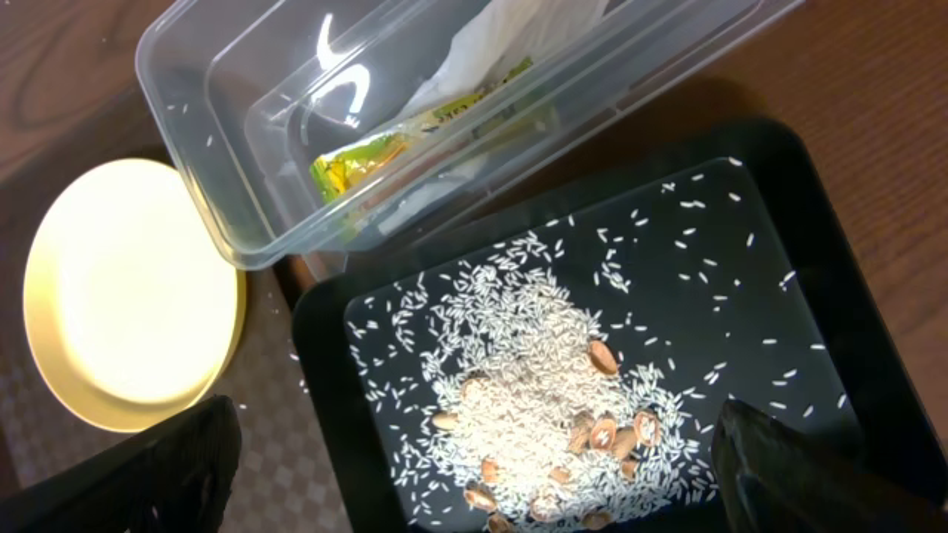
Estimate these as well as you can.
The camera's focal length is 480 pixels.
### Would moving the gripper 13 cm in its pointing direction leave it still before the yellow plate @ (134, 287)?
yes

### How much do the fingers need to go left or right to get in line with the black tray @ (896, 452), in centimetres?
Estimate: 19.1 cm right.

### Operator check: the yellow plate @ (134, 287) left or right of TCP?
Going by the photo, left.

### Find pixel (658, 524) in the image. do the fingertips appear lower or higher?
In the image, the fingertips appear higher than pixel (658, 524).

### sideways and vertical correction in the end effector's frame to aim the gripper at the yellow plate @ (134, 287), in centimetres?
Shift 24.4 cm left and 8.8 cm down.

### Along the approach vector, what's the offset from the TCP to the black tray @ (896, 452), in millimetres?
I'd say 89 mm.

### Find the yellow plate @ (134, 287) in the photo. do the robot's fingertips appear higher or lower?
In the photo, the robot's fingertips appear lower than the yellow plate @ (134, 287).

